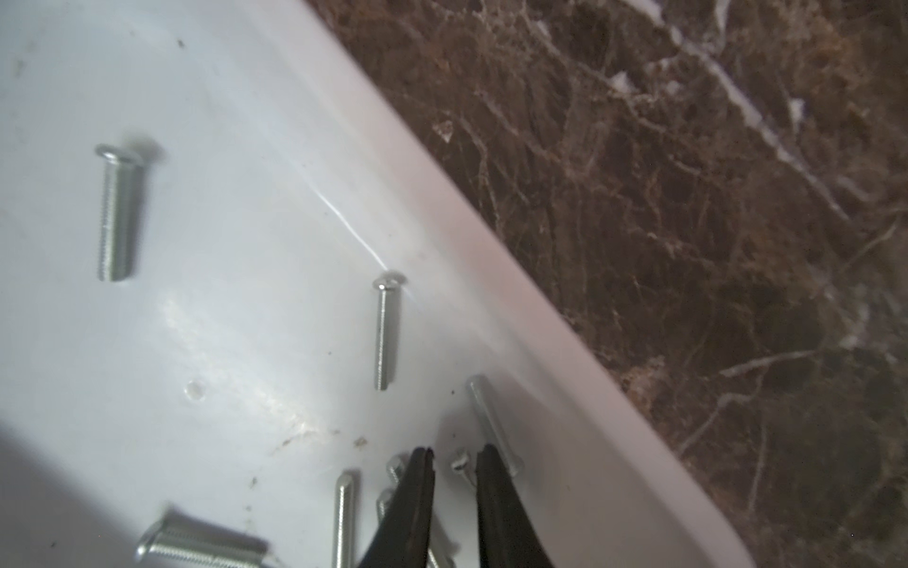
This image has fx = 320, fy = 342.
Along the gripper's own axes, the screw seen at (121,160) is offset from the fingertips by 0.090 meters left, 0.078 meters up and 0.027 meters forward.
